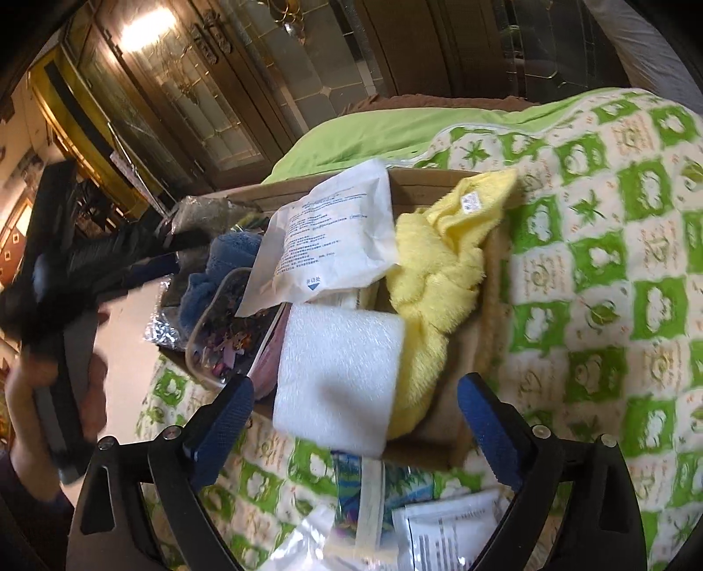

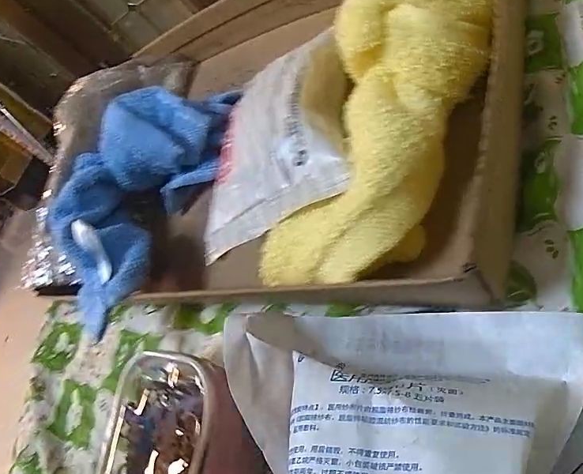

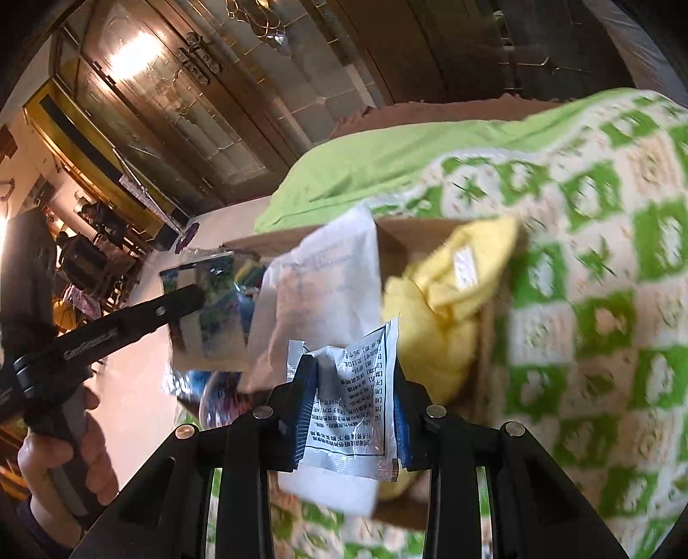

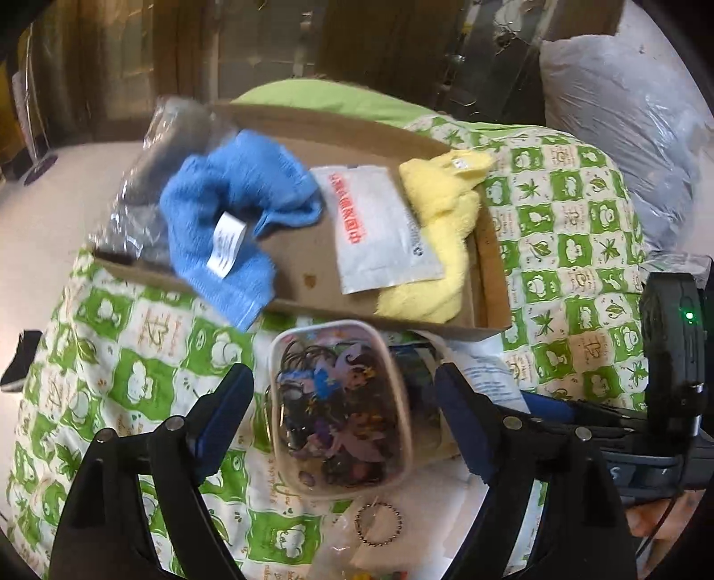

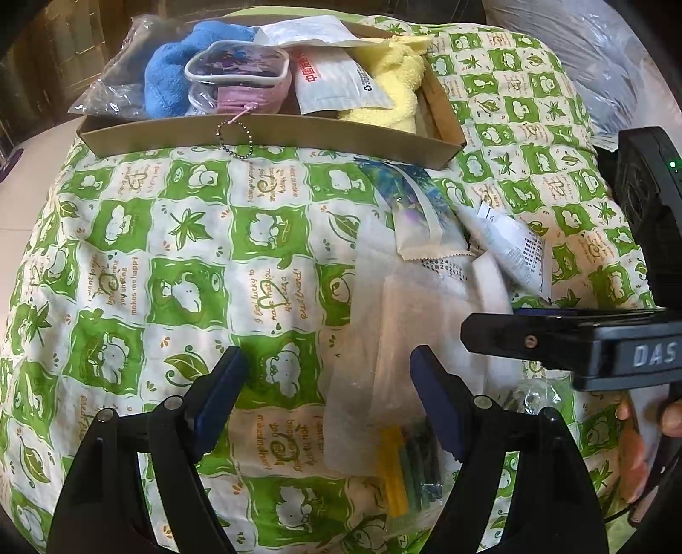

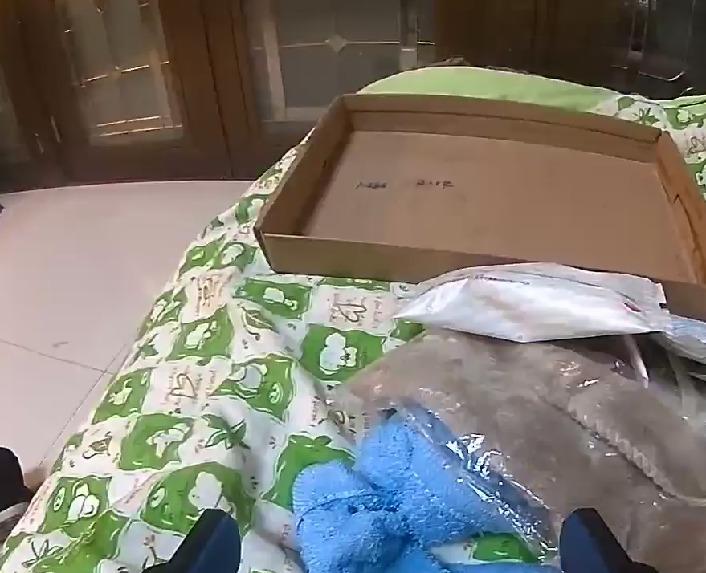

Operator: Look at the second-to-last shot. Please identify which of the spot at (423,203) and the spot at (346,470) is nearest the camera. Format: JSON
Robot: {"result": "spot at (346,470)"}
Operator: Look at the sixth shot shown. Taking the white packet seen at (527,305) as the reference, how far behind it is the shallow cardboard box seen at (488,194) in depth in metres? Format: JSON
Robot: {"result_m": 0.15}
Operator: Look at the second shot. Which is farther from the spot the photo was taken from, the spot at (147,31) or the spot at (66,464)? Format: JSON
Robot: {"result": "spot at (147,31)"}
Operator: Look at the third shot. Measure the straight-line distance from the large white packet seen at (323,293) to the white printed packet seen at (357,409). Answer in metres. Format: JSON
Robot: {"result_m": 0.09}
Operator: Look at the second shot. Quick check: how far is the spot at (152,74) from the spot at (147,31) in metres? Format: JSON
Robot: {"result_m": 1.50}
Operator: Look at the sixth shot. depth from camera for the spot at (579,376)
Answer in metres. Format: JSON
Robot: {"result_m": 0.19}
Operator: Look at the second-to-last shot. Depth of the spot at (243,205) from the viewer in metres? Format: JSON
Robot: {"result_m": 0.15}
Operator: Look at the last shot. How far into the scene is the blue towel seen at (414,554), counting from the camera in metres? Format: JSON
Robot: {"result_m": 0.17}
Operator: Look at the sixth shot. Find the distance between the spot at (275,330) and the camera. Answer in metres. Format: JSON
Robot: {"result_m": 0.27}
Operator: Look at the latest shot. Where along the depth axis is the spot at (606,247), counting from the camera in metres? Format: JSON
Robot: {"result_m": 0.32}
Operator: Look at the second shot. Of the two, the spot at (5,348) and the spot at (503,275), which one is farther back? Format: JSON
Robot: {"result": "spot at (5,348)"}
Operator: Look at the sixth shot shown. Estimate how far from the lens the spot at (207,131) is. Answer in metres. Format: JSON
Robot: {"result_m": 1.48}
